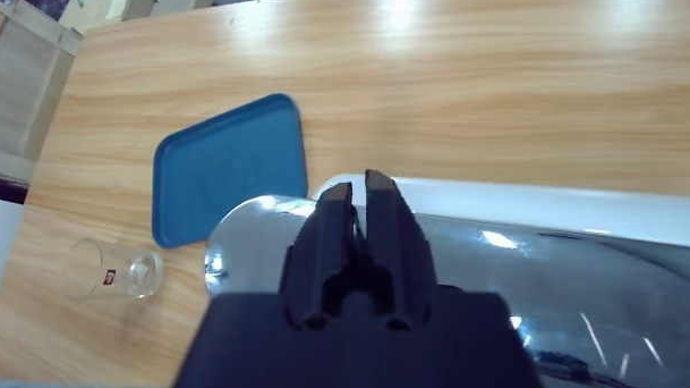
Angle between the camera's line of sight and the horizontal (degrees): 64 degrees
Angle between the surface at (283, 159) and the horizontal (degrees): 1 degree
